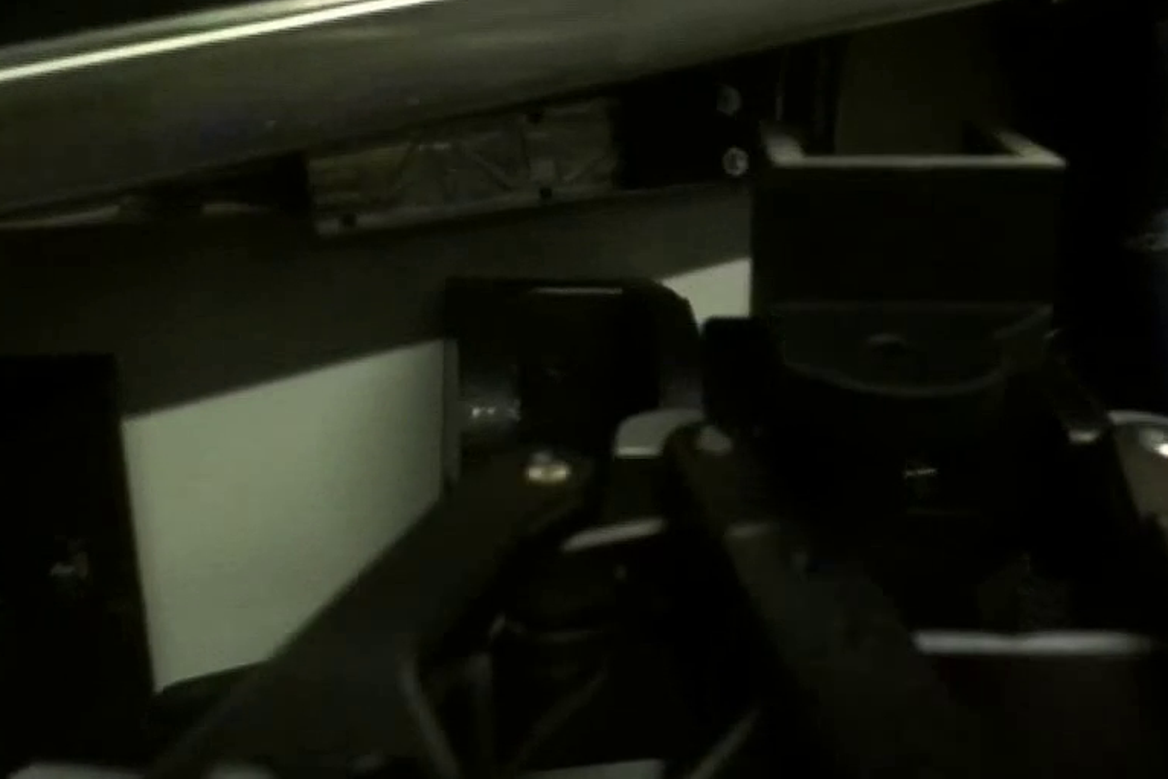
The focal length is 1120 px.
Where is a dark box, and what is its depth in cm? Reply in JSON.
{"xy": [909, 247], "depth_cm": 15.2}
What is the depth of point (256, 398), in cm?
22.0
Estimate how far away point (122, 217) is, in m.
0.206
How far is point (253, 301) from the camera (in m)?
0.218
